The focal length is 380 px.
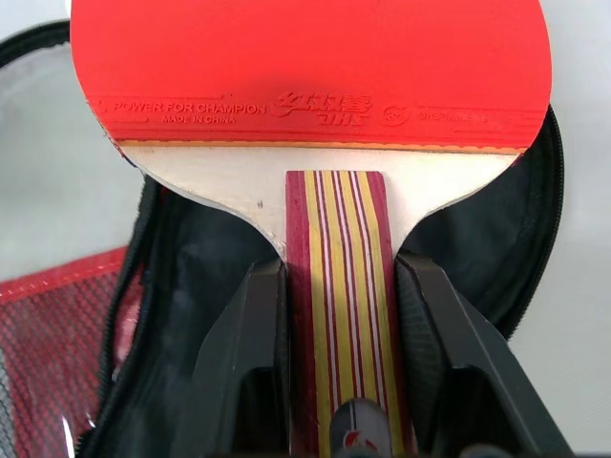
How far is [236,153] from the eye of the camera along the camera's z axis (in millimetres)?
101

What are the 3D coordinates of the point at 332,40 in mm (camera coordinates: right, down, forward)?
(9, -54, 105)

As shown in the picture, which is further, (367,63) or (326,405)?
(367,63)

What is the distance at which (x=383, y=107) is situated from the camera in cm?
10.6

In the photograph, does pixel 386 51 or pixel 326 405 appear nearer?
pixel 326 405

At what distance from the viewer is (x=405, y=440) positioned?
0.237 ft

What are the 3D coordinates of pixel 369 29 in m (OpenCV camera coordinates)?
(0.020, -0.058, 0.107)

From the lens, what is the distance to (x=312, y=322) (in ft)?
0.252

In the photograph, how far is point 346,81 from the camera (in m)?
0.106

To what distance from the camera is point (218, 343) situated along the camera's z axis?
0.065 m

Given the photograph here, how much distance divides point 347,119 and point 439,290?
5.6 centimetres

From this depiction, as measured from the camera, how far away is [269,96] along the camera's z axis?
0.339 feet

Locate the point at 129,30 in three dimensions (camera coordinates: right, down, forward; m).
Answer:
(-0.046, -0.054, 0.100)

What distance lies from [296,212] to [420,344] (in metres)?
0.042

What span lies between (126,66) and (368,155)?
0.229 feet

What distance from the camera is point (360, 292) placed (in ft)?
0.260

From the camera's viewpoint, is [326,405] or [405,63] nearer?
[326,405]

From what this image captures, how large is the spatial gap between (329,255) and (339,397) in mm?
29

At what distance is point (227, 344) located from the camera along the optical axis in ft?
0.207

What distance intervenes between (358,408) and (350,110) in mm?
76
